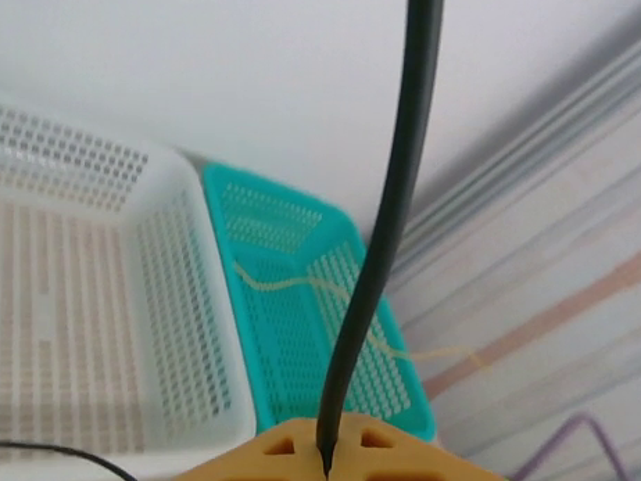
Operator: What depth does the camera see point 440,251 at? Round it. Say it as you would aloud.
Robot: Thirty-eight inches.
Operator: From the camera's point of view, which is nearer: point 330,236 or point 300,53?
Robot: Point 300,53.
Operator: Which is further into the scene, point 171,399 or point 372,31?
Robot: Point 372,31.
Operator: Depth to point 85,233, please. Round it. Say it as you would aloud.
Robot: Twenty-three inches.
Operator: How far is it from point 85,233 over to point 171,399? Round it. Say it as you would aloud.
Robot: Eight inches.
Operator: how far away is point 600,307 from point 330,236
Round it. Say it as you would aloud.
Robot: Sixteen inches.
